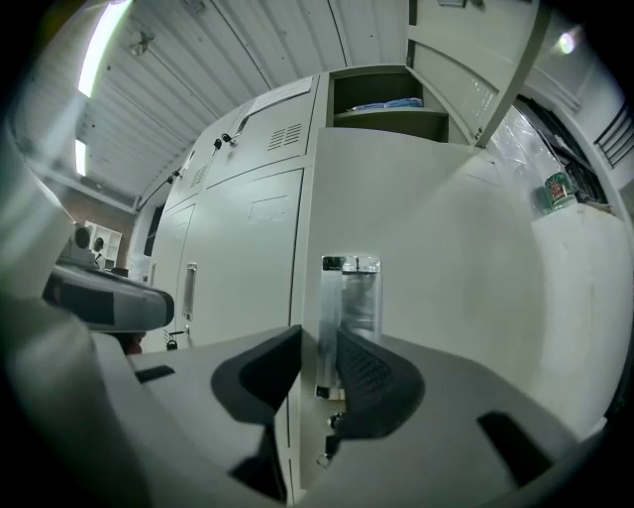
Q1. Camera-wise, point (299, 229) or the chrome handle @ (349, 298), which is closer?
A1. The chrome handle @ (349, 298).

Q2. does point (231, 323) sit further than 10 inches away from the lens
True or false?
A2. False.

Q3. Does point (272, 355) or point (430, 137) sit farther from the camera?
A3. Point (430, 137).

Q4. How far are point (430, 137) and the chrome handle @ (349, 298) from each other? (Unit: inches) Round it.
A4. 19 inches.

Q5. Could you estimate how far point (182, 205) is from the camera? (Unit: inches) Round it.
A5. 13 inches.

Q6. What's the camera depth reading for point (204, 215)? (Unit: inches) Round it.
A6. 10 inches.

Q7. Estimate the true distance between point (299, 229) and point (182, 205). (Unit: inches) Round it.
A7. 16 inches.

